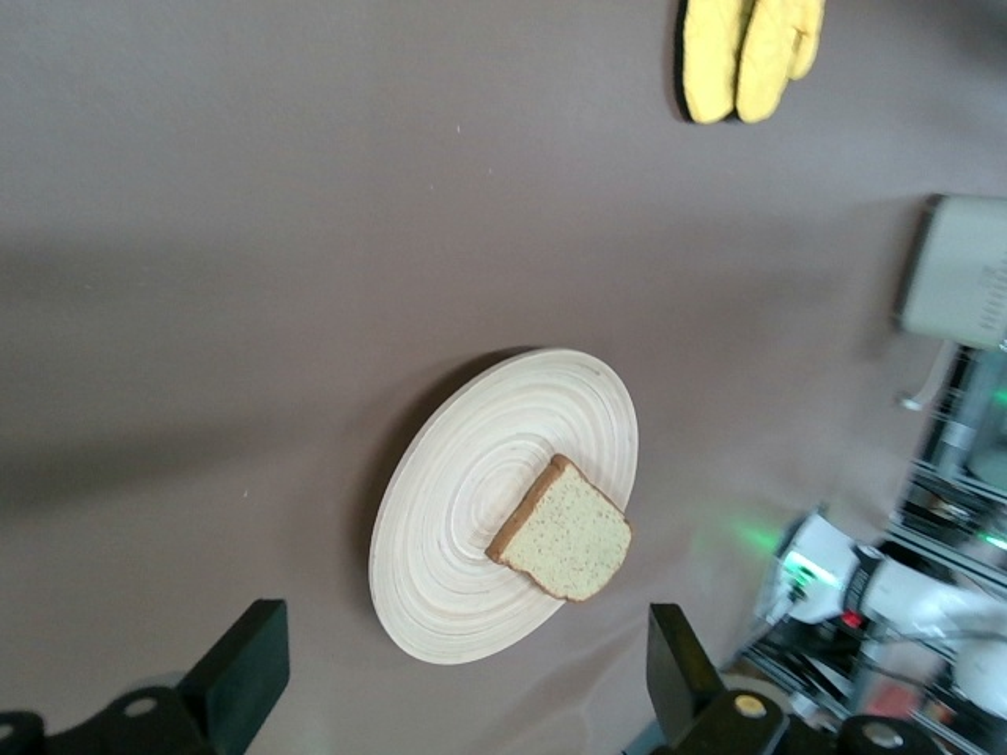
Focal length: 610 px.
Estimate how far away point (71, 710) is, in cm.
37.3
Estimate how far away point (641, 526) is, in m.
0.745
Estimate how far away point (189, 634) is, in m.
0.408
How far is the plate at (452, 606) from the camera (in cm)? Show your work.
Actual size ≈ 28.8 cm
Edge pixels: (406, 650), (593, 357)
Size in the image = √((593 − 406)² + (650 − 357)²) = 348 px
Depth = focal length × actual size ÷ size in the image = 610 × 28.8 ÷ 348 = 50.5 cm
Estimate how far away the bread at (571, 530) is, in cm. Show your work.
Actual size ≈ 10.4 cm
Edge pixels: (535, 581), (600, 492)
Size in the image = √((600 − 535)² + (581 − 492)²) = 110 px
Depth = focal length × actual size ÷ size in the image = 610 × 10.4 ÷ 110 = 57.7 cm
